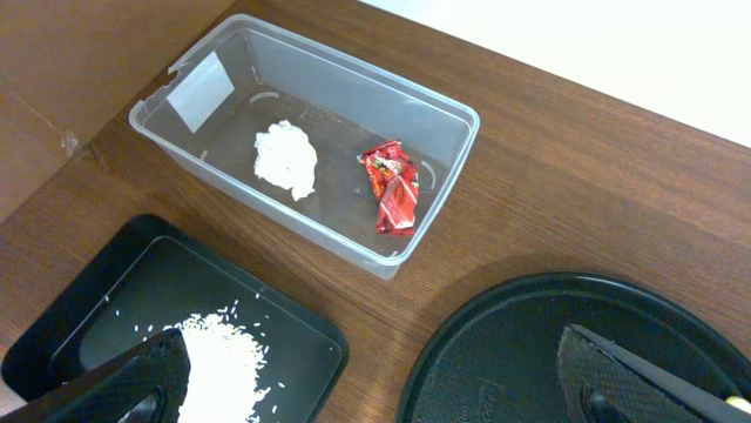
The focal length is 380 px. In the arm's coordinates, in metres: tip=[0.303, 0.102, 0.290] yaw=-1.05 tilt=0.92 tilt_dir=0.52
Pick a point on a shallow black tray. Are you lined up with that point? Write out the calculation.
Shallow black tray: pixel (155, 280)
Going straight down, the gripper lands at: (376, 386)
Offset right in the image ≈ -0.234 m
Offset up in the image ≈ 0.100 m
Image right, in the arm's axes = (cos(yaw), sin(yaw)) = (cos(-1.05), sin(-1.05)) = (0.498, -0.867)
Image up, in the arm's axes = (-sin(yaw), cos(yaw)) = (0.867, 0.498)
Move = offset right * image right + offset up * image up = -0.234 * (0.498, -0.867) + 0.100 * (0.867, 0.498) = (-0.030, 0.253) m
Goal = tip + move = (0.303, 0.102) + (-0.030, 0.253) = (0.273, 0.355) m
Length of the move = sqrt((-0.030)^2 + 0.253^2) = 0.255 m
Lined up (within 0.02 m)? 0.255 >= 0.02, so no
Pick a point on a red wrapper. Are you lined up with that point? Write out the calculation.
Red wrapper: pixel (390, 166)
Going straight down, the gripper lands at: (376, 386)
Offset right in the image ≈ 0.013 m
Offset up in the image ≈ 0.224 m
Image right, in the arm's axes = (cos(yaw), sin(yaw)) = (cos(-1.05), sin(-1.05)) = (0.498, -0.867)
Image up, in the arm's axes = (-sin(yaw), cos(yaw)) = (0.867, 0.498)
Move = offset right * image right + offset up * image up = 0.013 * (0.498, -0.867) + 0.224 * (0.867, 0.498) = (0.201, 0.100) m
Goal = tip + move = (0.303, 0.102) + (0.201, 0.100) = (0.504, 0.202) m
Length of the move = sqrt(0.201^2 + 0.100^2) = 0.225 m
Lined up (within 0.02 m)? 0.225 >= 0.02, so no
